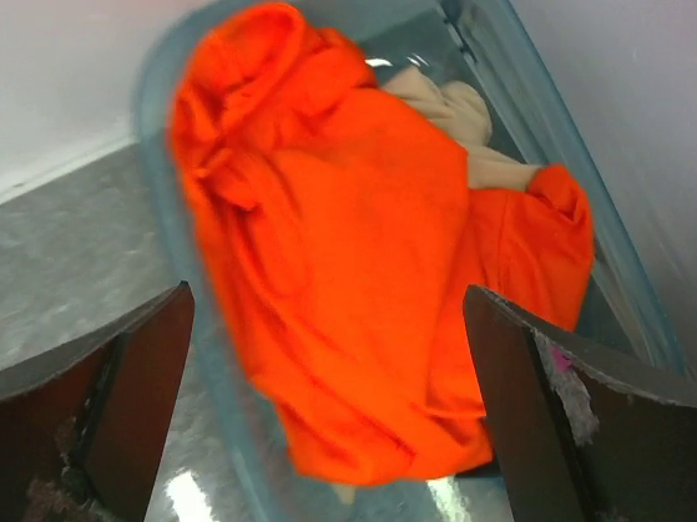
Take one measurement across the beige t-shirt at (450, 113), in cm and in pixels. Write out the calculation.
Actual size ~ 10.9 cm
Edges: (409, 67), (520, 190)
Apparent size = sqrt((520 - 409)**2 + (190 - 67)**2) = 166 px
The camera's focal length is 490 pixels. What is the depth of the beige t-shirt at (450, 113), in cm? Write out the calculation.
Depth = focal length * actual size / apparent size = 490 * 10.9 / 166 = 32.2 cm
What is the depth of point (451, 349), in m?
0.281
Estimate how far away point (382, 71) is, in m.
0.370
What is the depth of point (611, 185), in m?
0.357
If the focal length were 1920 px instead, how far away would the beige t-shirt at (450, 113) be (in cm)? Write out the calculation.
Depth = focal length * actual size / apparent size = 1920 * 10.9 / 166 = 126.1 cm
